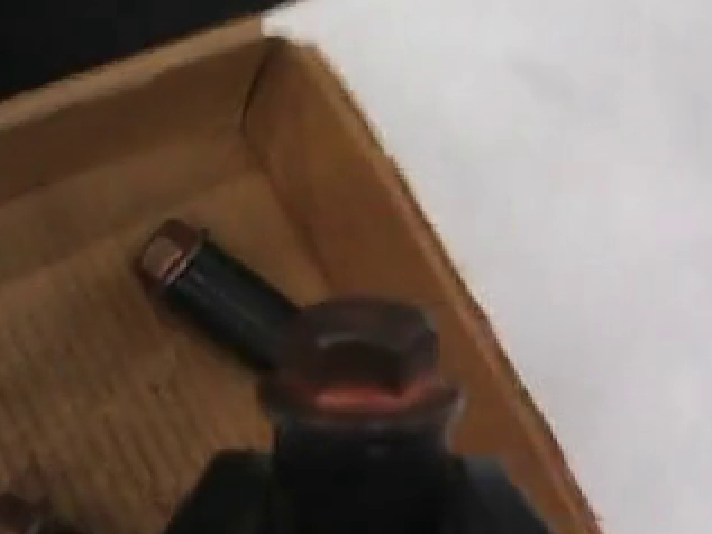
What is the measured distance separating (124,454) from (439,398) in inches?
6.48

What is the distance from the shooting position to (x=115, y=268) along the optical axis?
10.59 inches

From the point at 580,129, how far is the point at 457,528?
0.247 meters

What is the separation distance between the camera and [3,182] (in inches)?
9.83

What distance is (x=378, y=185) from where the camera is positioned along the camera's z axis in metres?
0.252

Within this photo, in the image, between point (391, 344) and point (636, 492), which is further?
point (636, 492)

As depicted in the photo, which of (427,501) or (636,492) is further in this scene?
(636,492)

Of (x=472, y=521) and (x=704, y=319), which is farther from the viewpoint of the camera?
(x=704, y=319)

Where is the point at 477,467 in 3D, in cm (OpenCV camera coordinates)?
(1.2, 2.0, 11.1)

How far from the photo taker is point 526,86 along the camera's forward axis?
1.082 ft

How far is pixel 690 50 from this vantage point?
356mm

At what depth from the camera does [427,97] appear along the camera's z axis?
1.038 ft

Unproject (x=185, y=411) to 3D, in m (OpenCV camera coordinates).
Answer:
(-0.041, 0.034, 0.264)

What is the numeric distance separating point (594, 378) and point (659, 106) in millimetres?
93

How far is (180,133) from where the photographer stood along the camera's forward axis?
10.91 inches

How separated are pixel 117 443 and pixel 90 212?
0.056 m

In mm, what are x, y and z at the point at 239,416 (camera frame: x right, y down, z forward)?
(-28, 36, 269)

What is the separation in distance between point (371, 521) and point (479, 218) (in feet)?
0.697

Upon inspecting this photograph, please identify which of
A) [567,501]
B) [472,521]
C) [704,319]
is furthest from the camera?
[704,319]

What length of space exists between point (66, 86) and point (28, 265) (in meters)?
0.047

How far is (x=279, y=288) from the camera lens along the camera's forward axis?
0.280 metres

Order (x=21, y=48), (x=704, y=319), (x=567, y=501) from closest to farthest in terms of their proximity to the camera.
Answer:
(x=567, y=501)
(x=21, y=48)
(x=704, y=319)

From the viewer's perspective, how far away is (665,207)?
33.4 centimetres
